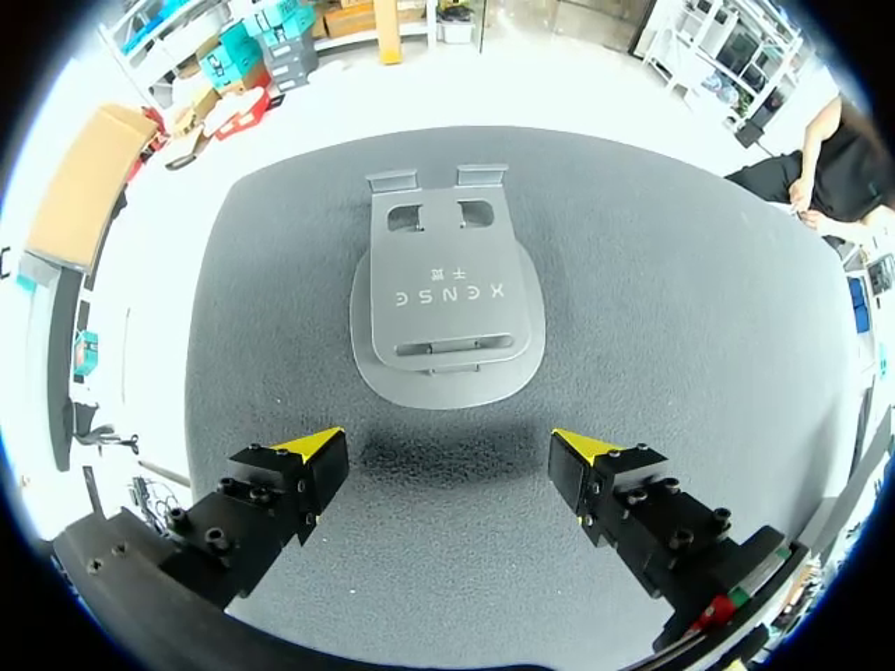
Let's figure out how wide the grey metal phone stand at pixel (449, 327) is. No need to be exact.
That'd be about 8 centimeters.
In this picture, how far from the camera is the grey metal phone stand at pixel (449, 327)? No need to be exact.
Around 10 centimeters.
